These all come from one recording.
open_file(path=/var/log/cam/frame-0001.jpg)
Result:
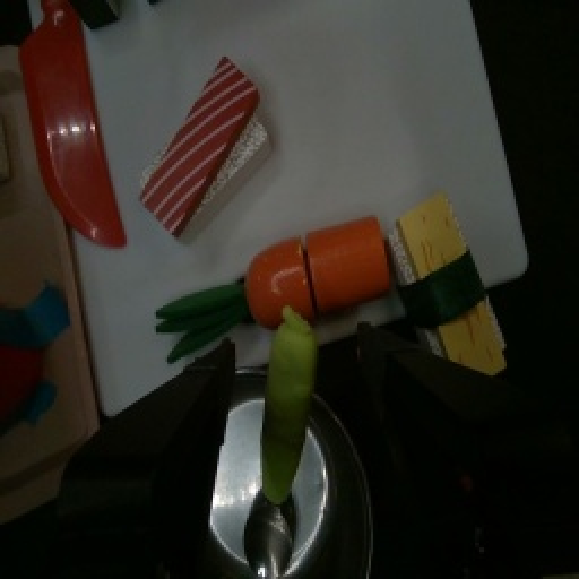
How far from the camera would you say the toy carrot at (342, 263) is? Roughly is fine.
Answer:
approx. 189 mm
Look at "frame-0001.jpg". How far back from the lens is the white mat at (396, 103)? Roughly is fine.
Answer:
approx. 226 mm
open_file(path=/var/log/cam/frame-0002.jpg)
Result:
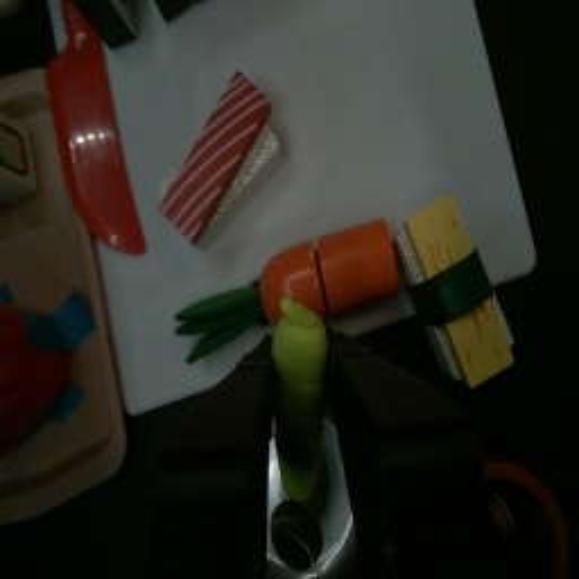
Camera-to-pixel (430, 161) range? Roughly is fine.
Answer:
approx. 230 mm
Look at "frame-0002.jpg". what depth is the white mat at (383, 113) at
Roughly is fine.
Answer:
approx. 233 mm
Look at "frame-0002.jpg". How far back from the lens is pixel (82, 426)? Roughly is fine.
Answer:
approx. 245 mm
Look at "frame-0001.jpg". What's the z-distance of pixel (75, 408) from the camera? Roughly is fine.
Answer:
approx. 229 mm
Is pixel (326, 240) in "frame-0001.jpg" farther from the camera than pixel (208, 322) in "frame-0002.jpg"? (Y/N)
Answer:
N
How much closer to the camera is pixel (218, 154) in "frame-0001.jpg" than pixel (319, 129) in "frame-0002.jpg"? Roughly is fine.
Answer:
36 mm
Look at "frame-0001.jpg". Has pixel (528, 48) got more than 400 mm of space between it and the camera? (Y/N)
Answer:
N
